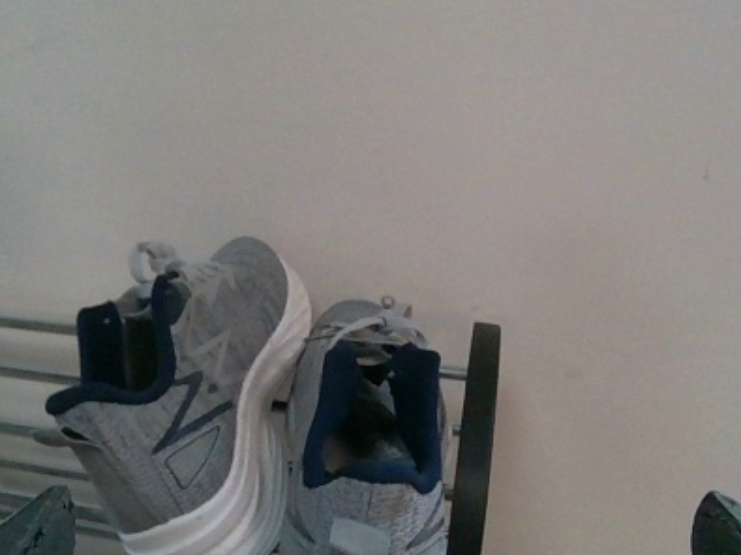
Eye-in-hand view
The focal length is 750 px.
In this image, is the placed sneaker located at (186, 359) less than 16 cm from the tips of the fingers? No
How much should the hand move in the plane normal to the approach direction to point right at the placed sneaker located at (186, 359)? 7.4 cm to the left; 11.5 cm down
